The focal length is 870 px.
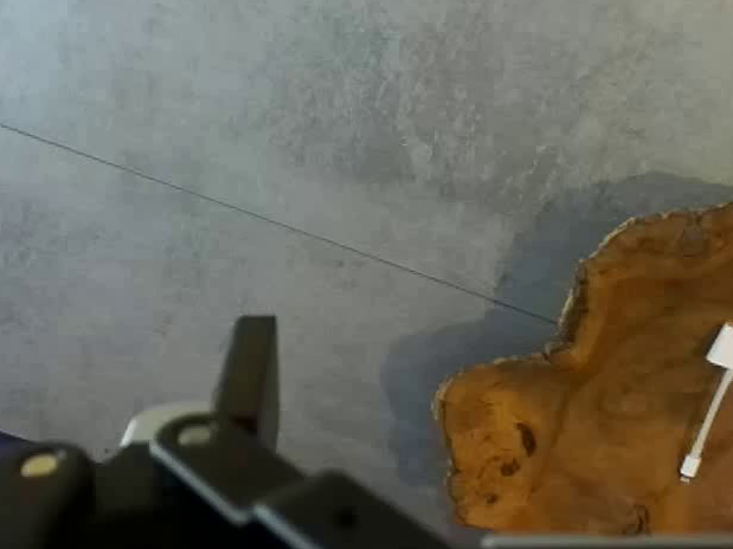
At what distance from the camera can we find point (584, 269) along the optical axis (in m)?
0.51

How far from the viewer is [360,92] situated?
0.50 m

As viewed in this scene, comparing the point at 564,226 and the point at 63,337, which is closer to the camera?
the point at 564,226

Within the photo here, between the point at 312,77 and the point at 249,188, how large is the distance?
7.9cm

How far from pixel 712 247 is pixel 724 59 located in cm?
10.6

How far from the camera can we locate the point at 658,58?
1.597 feet

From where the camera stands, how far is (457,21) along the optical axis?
479 mm

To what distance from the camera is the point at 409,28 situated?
481 millimetres

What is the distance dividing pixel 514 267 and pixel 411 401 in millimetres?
117

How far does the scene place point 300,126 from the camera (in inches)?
19.94

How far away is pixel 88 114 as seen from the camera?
50.6cm

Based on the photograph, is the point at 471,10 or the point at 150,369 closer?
the point at 471,10

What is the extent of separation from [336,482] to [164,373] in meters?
0.50

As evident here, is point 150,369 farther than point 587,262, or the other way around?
point 150,369

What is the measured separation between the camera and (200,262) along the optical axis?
54.5 centimetres

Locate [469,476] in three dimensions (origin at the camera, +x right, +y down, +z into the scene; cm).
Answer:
(6.6, 13.0, 56.5)

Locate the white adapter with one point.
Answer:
[728,348]

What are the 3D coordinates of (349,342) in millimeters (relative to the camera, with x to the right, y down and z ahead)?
(-11, 44, 568)
